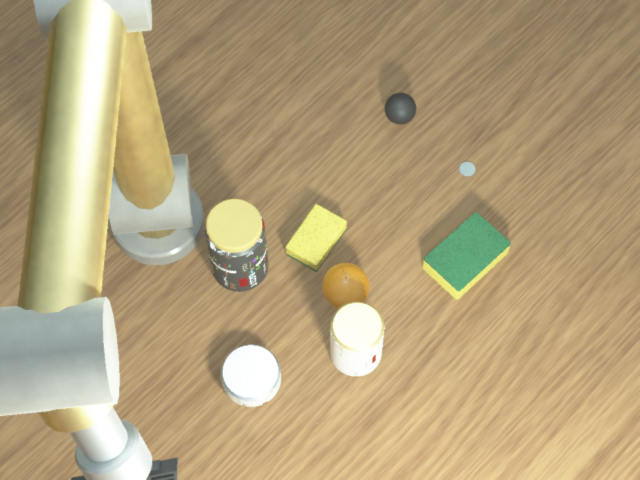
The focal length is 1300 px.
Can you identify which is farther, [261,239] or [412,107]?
[412,107]

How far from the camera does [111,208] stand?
183.5 cm

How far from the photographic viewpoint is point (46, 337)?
1243 millimetres

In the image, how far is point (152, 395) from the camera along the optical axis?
1.863 metres

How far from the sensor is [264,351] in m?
1.853

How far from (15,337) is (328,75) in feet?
3.173

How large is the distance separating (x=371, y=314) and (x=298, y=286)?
175 mm

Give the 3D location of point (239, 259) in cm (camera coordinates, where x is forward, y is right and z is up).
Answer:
(182.0, -11.2, -2.7)

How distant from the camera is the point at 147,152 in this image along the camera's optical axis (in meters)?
1.696

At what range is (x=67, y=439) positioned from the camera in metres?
1.836

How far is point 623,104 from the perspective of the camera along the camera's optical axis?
2.064 m

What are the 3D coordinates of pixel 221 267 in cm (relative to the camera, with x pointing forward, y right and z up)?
(185.8, -14.0, -3.9)

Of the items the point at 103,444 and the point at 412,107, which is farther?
the point at 412,107

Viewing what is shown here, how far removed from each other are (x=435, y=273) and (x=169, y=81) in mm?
538

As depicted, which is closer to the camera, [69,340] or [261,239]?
[69,340]

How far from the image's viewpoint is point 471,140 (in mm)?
2037

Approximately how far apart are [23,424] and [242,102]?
60.6 cm

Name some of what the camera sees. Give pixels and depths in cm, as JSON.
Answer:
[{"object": "can", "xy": [250, 375], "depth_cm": 183.8}, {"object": "ball", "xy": [400, 108], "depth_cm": 200.9}]
